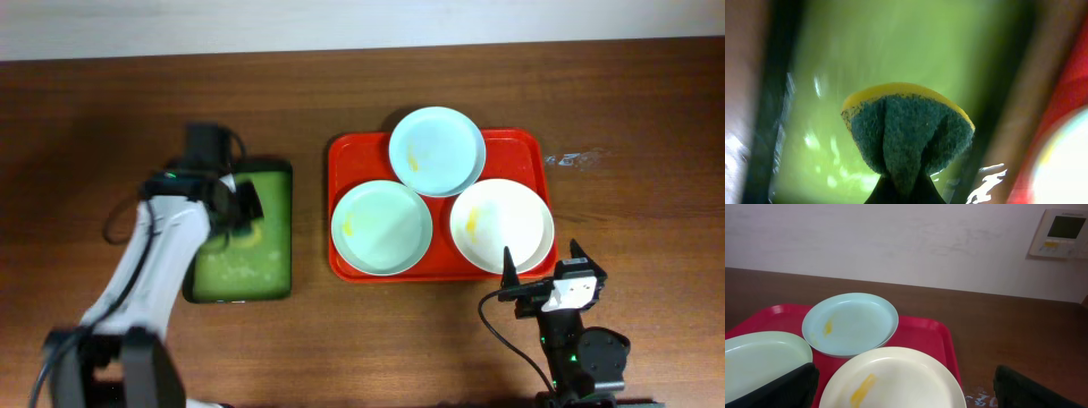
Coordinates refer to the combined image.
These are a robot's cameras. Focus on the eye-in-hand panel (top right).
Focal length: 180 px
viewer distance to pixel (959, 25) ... 0.177 m.
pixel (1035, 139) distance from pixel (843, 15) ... 0.240 m.
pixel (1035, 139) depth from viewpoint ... 0.207 m.
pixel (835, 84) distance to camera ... 0.175 m.
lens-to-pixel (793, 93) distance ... 0.171 m.
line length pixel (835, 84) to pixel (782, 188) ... 0.119 m.
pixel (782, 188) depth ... 0.183 m.
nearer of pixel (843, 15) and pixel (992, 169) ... Pixel (843, 15).
